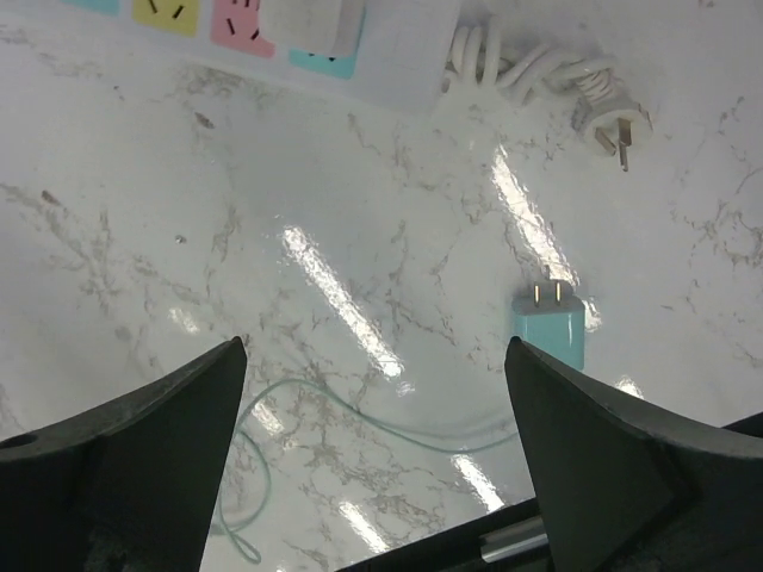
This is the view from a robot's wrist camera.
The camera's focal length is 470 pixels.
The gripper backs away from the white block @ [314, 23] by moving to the right.
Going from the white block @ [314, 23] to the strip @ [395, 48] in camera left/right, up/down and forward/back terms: 40 mm to the right, 10 mm down and 5 mm forward.
